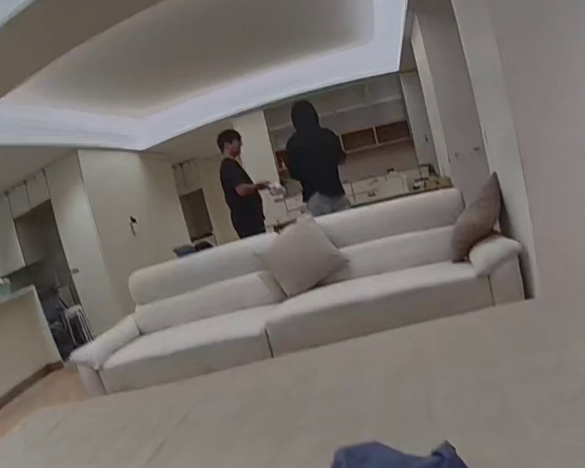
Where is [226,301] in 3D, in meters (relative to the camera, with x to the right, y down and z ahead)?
(-0.430, 0.415, 2.746)

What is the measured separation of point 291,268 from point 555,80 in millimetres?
1737

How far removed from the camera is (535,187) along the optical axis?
1.65 m

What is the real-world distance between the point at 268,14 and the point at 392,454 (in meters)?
4.04

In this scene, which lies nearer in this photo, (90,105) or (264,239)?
(264,239)

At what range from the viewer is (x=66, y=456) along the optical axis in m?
0.93

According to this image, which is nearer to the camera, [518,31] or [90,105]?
[518,31]

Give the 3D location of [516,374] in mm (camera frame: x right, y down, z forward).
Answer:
(398, 246, 662)

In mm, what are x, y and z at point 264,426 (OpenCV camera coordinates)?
(-68, 368, 783)

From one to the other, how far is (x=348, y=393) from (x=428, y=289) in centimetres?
122.9

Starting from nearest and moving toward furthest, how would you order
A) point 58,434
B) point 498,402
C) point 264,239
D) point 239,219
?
point 498,402, point 58,434, point 264,239, point 239,219

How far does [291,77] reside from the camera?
18.854 feet

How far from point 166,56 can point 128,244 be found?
8.946 ft

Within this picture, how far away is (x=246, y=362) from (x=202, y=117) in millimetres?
4730

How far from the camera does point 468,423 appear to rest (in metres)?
0.57

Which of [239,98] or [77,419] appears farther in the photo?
[239,98]

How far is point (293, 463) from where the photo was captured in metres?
0.62

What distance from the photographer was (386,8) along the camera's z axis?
3.93 m

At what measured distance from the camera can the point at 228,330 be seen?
7.659ft

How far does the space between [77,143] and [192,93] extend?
1.59m

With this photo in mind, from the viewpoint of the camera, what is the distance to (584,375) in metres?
0.57

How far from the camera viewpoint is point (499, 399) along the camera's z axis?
0.60m

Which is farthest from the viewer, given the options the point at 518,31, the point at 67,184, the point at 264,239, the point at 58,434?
the point at 67,184
